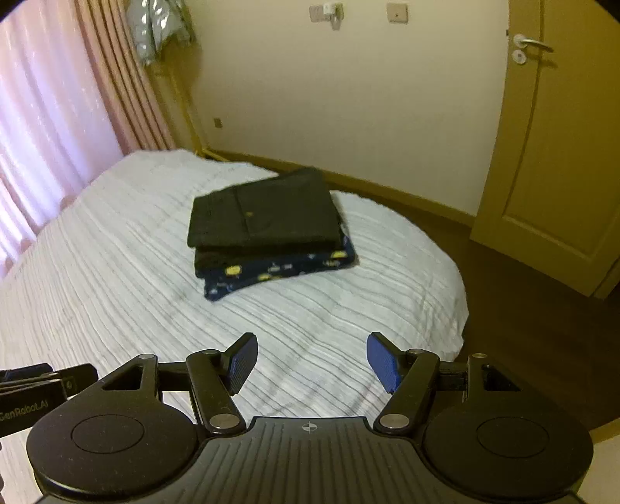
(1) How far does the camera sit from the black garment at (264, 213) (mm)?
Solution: 560
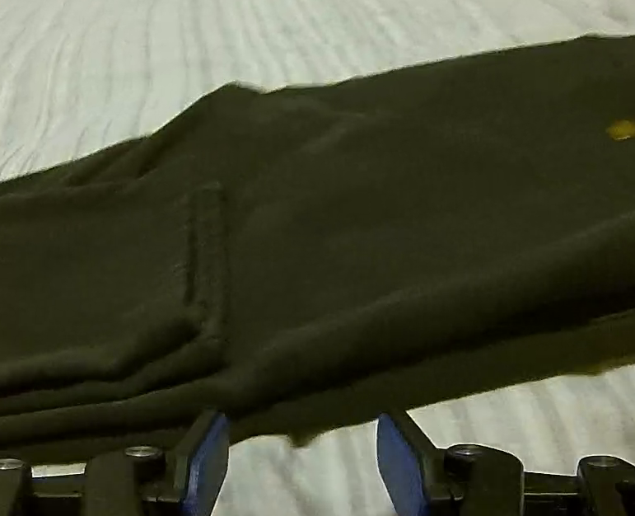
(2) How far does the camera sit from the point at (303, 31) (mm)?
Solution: 541
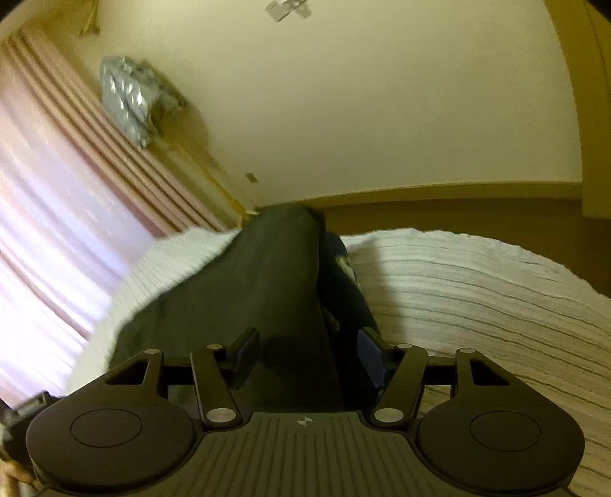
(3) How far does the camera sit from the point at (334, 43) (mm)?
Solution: 860
